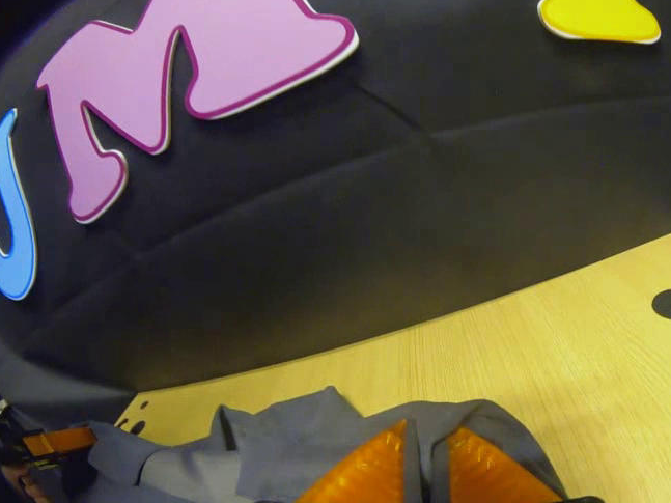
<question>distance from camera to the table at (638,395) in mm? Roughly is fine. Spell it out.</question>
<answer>One hundred forty-six millimetres.</answer>
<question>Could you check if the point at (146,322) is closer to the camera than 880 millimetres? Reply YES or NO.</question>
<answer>YES.</answer>
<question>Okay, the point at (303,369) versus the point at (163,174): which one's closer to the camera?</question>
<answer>The point at (163,174).</answer>
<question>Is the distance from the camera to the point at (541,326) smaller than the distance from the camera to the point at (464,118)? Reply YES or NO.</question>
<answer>NO.</answer>
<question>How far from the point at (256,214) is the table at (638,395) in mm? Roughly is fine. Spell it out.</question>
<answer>Three hundred sixty-nine millimetres.</answer>
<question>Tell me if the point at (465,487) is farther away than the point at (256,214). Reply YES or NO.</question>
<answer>NO.</answer>
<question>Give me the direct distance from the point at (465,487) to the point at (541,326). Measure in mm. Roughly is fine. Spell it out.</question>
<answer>Two hundred seventy millimetres.</answer>
